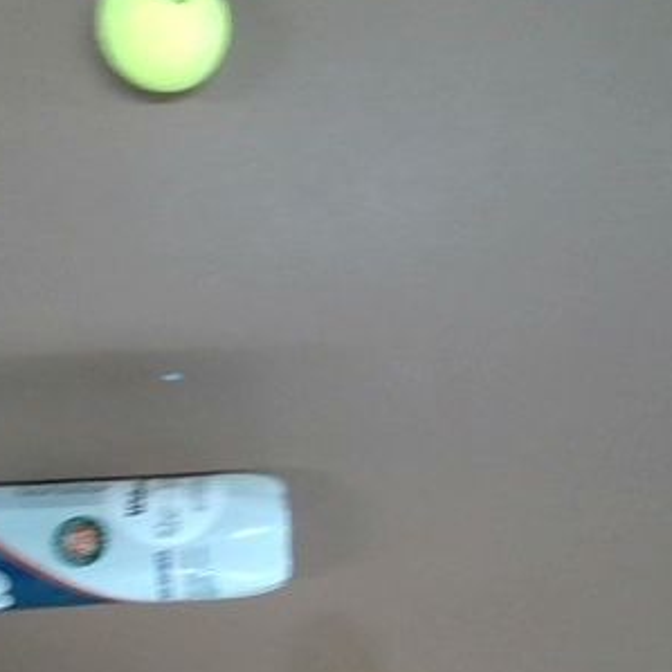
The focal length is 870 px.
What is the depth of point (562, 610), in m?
0.597
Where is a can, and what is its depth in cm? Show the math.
Location: (203, 536)
Opposite edges: (95, 479), (102, 600)
Size in the image = √((102 − 95)² + (600 − 479)²) = 121 px
Real size ≈ 7.1 cm
Distance from the camera = focal length × real size / size in the image = 870 × 7.1 / 121 = 51.0 cm
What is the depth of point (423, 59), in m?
0.518
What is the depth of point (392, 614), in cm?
58.9
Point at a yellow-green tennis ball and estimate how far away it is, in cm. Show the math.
Location: (162, 19)
Opposite edges: (95, 24), (230, 24)
Size in the image = 230 − 95 = 135 px
Real size ≈ 7.3 cm
Distance from the camera = focal length × real size / size in the image = 870 × 7.3 / 135 = 47.0 cm
